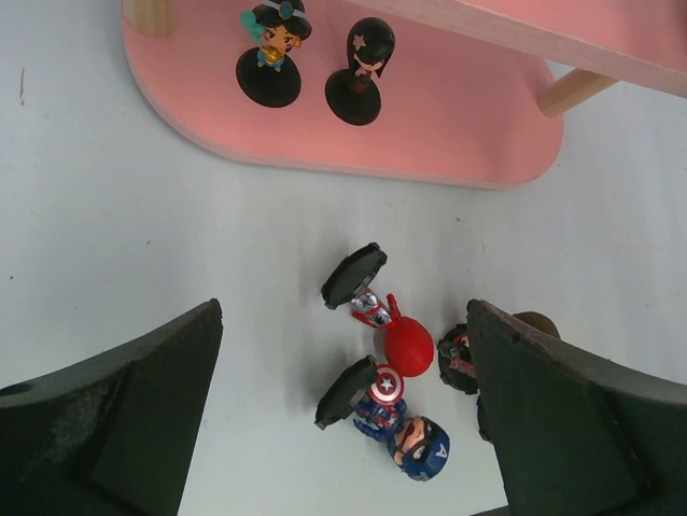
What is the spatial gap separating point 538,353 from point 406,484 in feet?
0.886

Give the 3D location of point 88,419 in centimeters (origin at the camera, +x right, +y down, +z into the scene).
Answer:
(-4.5, 2.9, 7.4)

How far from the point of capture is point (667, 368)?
18.08 inches

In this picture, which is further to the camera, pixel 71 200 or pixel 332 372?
pixel 332 372

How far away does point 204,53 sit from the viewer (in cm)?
28.6

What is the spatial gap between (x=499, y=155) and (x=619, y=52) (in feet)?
0.611

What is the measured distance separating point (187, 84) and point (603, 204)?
44.2 cm

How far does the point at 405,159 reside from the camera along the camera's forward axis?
33.8 cm

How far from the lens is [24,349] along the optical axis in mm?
241

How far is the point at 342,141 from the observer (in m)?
0.318

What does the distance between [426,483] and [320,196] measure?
0.239 meters

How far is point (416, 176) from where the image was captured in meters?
0.346

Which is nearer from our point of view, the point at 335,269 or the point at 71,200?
the point at 71,200

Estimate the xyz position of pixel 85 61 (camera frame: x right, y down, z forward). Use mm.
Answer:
(-173, -132, 282)

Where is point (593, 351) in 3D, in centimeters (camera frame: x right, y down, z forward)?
(25.4, 9.5, 42.1)

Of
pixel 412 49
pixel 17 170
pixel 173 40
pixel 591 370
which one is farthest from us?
pixel 412 49

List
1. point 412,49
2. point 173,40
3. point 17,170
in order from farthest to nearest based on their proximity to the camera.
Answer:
point 412,49
point 173,40
point 17,170

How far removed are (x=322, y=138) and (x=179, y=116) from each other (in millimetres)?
99

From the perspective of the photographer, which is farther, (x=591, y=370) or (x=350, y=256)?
(x=350, y=256)

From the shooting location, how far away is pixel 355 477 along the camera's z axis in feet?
0.994

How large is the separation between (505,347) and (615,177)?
0.477m

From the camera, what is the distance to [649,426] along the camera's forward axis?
0.192ft

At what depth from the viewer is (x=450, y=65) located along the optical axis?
1.225 feet
